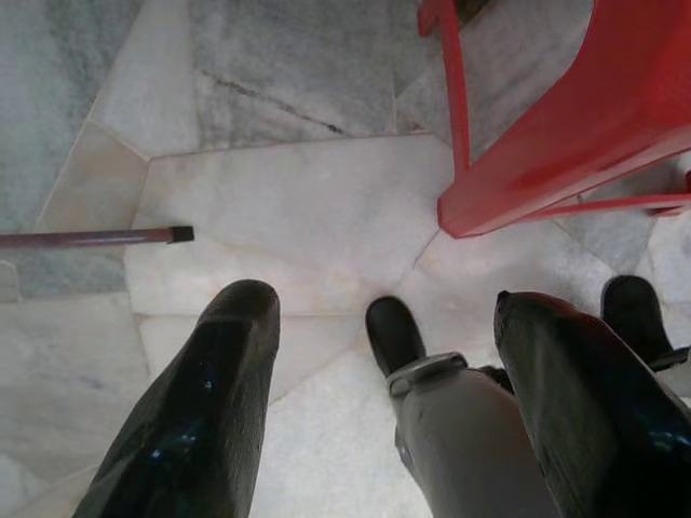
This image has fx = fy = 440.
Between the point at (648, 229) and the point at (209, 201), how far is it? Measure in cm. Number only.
63.6
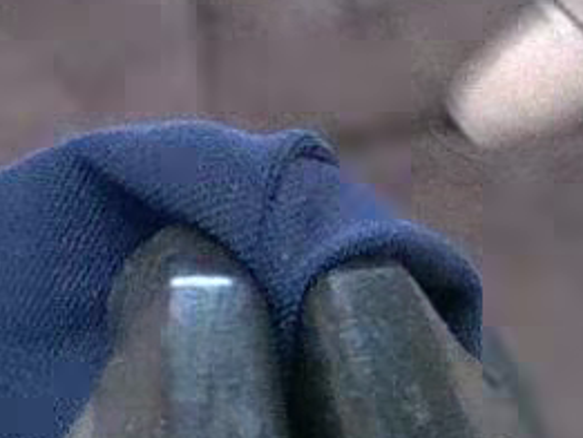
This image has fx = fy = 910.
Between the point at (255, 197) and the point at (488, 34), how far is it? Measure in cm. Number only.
84.8
